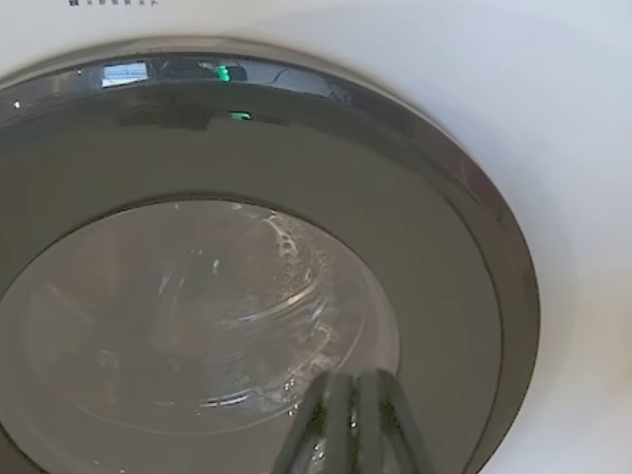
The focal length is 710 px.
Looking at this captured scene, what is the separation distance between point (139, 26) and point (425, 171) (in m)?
0.186

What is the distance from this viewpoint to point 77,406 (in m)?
0.551

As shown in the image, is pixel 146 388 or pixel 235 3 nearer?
pixel 235 3

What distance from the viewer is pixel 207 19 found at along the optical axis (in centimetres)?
42.0

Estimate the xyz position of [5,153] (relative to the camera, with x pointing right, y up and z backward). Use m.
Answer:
(-0.171, 0.045, -0.402)

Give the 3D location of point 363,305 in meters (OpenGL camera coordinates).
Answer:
(0.035, -0.052, -0.532)

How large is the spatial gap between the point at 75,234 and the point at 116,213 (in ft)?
0.123

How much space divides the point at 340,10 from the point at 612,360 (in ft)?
1.249

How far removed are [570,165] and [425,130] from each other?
0.133 metres

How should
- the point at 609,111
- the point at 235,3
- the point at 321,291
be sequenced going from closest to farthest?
the point at 235,3 < the point at 609,111 < the point at 321,291

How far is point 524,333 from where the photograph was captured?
1.691ft

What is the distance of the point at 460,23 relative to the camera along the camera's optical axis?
44.2cm

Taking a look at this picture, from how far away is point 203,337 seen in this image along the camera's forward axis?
1.793 ft

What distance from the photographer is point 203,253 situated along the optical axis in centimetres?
50.8

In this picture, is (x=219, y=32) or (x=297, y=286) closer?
(x=219, y=32)

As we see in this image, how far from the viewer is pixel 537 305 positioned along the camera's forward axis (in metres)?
0.512

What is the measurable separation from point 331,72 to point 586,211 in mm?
220

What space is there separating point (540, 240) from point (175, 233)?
264mm

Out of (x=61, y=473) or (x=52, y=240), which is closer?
(x=52, y=240)

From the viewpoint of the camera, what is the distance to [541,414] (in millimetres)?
619

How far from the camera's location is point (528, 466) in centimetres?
65.1

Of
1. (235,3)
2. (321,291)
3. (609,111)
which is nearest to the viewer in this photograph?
(235,3)

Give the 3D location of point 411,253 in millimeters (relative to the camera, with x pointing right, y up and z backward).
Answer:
(64, -11, -479)
